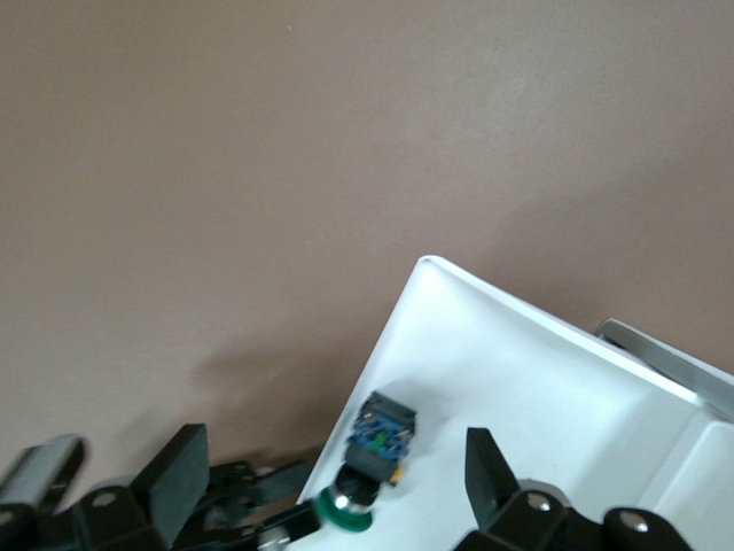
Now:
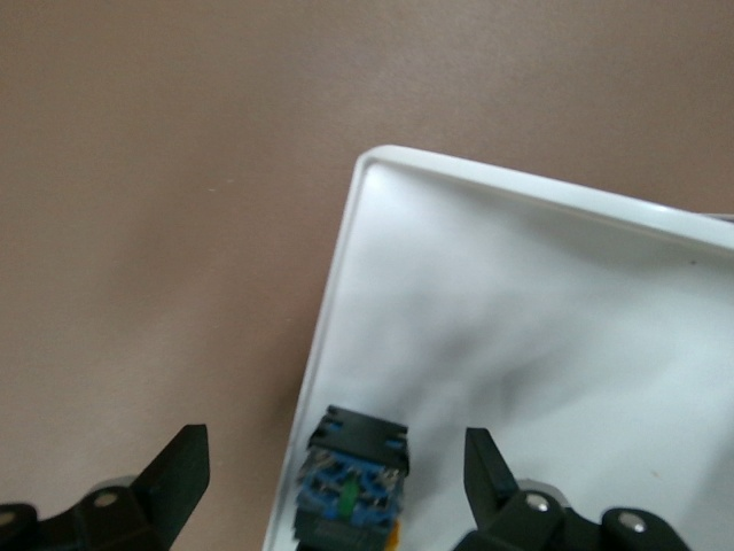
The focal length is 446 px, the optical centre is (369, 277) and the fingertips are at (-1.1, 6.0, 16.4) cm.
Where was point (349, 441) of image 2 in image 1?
[386, 410]
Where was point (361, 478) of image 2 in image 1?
[389, 432]
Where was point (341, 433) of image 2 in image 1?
[381, 405]
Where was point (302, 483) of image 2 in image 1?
[354, 428]
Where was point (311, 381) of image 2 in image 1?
[366, 375]
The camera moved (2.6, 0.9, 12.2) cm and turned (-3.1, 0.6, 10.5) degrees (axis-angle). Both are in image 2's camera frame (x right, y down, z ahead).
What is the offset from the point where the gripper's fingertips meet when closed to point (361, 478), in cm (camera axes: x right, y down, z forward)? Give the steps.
In image 1: (389, 432)
Lens distortion: small
Without the rotation = (389, 432) rotated by (3.1, -0.6, -10.5) degrees = (409, 400)
Parallax in y = 400 - 478 = -78 px
Pixels from centre = 400 - 277 = 123 px
Depth = (focal length × move down - pixels from centre × move ahead) / parallax = (446 × 0.9 - 123 × 12.2) / (-78) = (401.4 - 1500.6) / (-78) = -1099.2 / (-78) = 14.1 cm
Right of the camera = (x - centre x) × depth / focal length = (361 - 369) × 14.1 / 446 = -0.3 cm
Down from the camera = (y - centre y) × depth / focal length = (478 - 277) × 14.1 / 446 = 6.4 cm
From the fingertips = (right, down, depth) - fingertips = (-0.3, 6.4, 14.1) - (-1.1, 6.0, 16.4) = (0.8, 0.4, -2.3) cm
Is that point where the fingertips would close? yes
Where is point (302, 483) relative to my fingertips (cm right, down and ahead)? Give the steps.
In image 1: (354, 428)
Lens distortion: small
Without the rotation = (354, 428) rotated by (3.1, -0.6, -10.5) degrees = (375, 402)
Parallax in y = 402 - 483 = -81 px
Pixels from centre = 402 - 277 = 125 px
Depth = (focal length × move down - pixels from centre × move ahead) / parallax = (446 × 0.9 - 125 × 12.2) / (-81) = (401.4 - 1525) / (-81) = -1123.6 / (-81) = 13.9 cm
Right of the camera = (x - centre x) × depth / focal length = (302 - 369) × 13.9 / 446 = -2.1 cm
Down from the camera = (y - centre y) × depth / focal length = (483 - 277) × 13.9 / 446 = 6.4 cm
From the fingertips = (right, down, depth) - fingertips = (-2.1, 6.4, 13.9) - (-1.1, 6.0, 16.4) = (-1.0, 0.4, -2.5) cm
Is that point where the fingertips would close? maybe
